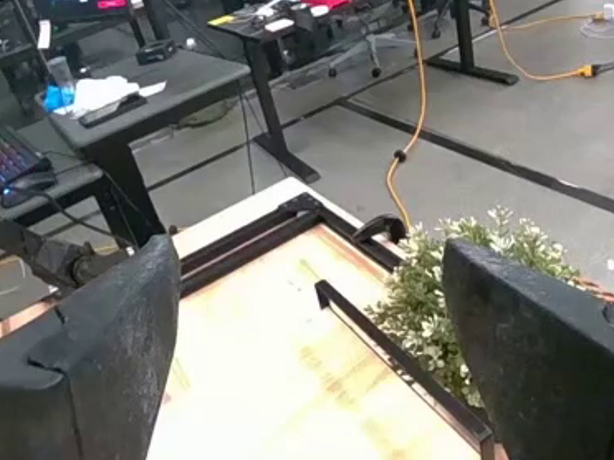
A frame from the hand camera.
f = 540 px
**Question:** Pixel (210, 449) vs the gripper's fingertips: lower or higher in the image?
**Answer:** lower

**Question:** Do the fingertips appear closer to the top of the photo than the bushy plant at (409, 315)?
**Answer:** yes

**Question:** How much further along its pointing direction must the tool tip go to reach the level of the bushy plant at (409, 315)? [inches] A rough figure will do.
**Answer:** 11

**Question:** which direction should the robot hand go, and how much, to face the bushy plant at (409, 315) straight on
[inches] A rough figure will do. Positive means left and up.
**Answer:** [-4, -9]

